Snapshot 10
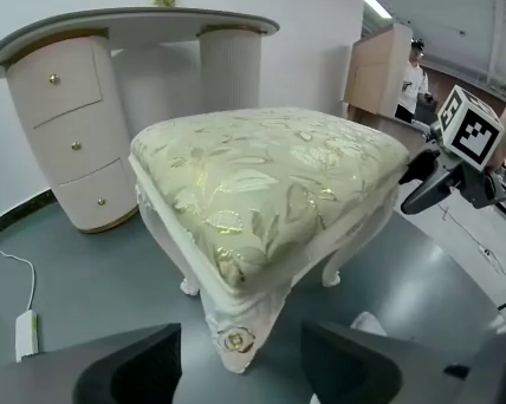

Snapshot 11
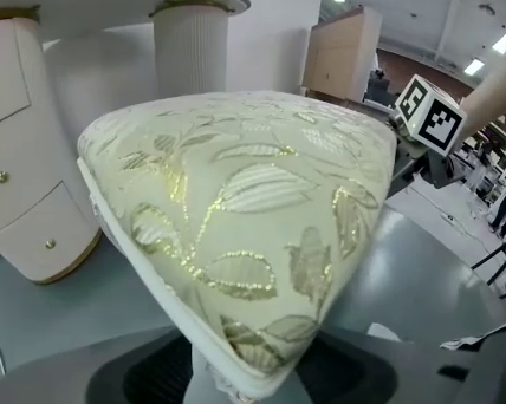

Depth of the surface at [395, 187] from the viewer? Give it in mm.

232 millimeters from the camera.

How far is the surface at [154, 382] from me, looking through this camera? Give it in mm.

Around 40 millimeters.

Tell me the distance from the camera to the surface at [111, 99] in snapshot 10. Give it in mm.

499 millimeters.

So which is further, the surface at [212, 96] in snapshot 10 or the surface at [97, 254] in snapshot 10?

The surface at [212, 96] in snapshot 10 is the more distant one.

